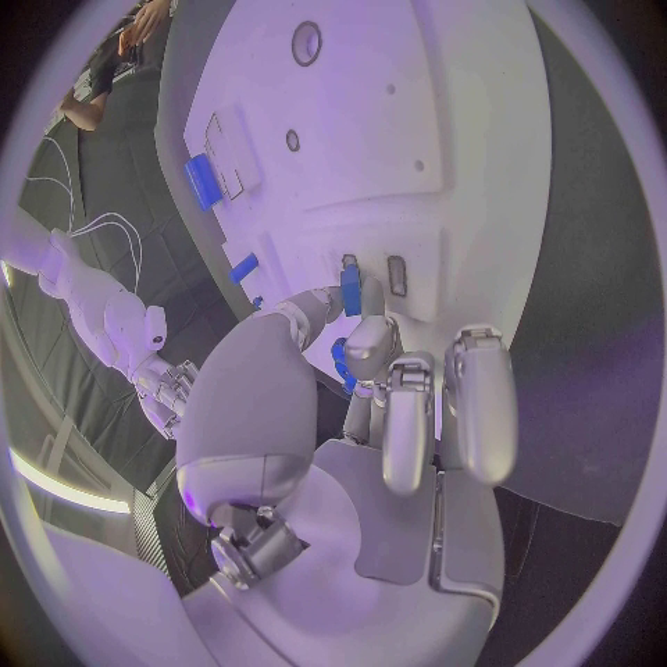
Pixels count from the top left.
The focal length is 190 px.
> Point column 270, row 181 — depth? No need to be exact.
Depth: 5 inches.
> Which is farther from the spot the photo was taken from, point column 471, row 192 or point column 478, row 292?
The more distant is point column 478, row 292.
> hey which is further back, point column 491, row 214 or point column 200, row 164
point column 200, row 164
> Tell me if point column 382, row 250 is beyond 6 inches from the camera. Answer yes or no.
no
